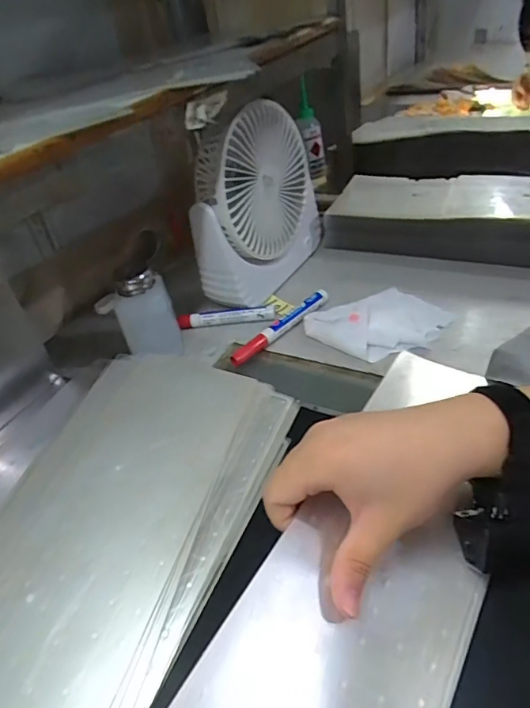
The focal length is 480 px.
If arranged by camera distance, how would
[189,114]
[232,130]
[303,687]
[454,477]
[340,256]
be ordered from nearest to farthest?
[303,687] → [454,477] → [189,114] → [232,130] → [340,256]

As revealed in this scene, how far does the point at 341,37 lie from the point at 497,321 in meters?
0.391

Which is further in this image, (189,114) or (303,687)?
(189,114)

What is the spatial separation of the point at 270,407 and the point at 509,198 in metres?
0.388

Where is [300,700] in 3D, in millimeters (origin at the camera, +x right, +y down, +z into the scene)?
(18, 173, 238)

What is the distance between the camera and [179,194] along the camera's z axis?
687 millimetres

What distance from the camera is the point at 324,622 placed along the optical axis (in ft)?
0.877

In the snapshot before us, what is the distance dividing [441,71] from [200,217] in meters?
1.350

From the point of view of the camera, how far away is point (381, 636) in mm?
263

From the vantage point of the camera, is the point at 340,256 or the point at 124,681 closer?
the point at 124,681

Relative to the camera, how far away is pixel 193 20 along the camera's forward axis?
27.13 inches

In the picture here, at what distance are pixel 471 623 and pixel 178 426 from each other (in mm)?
245

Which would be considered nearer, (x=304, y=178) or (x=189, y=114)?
(x=189, y=114)

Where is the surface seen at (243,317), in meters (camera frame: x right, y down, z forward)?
(-0.025, -0.042, 0.546)

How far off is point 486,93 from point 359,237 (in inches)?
44.27

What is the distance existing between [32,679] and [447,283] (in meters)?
0.520

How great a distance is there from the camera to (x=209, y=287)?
0.555 m

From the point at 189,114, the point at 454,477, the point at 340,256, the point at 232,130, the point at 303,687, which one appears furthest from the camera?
the point at 340,256

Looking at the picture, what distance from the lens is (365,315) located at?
1.620 ft

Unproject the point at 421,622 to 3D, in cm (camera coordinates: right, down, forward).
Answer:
(8.8, 15.1, 26.9)

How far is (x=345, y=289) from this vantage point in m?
0.589

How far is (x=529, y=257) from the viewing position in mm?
540

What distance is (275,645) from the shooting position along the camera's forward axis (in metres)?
0.254
